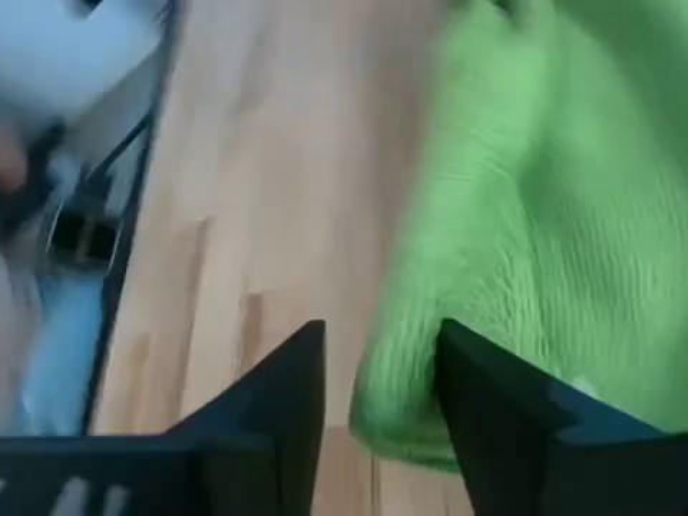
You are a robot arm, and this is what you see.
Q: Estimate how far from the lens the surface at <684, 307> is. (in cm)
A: Approximately 11.1 centimeters
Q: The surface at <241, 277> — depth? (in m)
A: Approximately 0.251 meters
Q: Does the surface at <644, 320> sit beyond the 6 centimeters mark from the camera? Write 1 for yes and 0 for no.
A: 1
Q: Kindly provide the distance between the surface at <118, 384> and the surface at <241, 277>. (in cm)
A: Approximately 12.8 centimeters
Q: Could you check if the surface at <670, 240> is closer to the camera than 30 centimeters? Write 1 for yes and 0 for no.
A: 1
